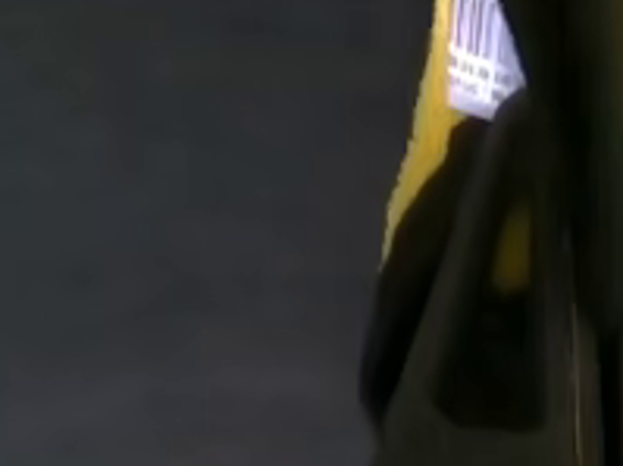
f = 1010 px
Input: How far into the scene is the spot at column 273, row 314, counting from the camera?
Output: 0.185m
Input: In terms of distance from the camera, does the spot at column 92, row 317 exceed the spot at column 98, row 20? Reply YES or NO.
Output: YES
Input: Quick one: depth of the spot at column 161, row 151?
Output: 0.172m
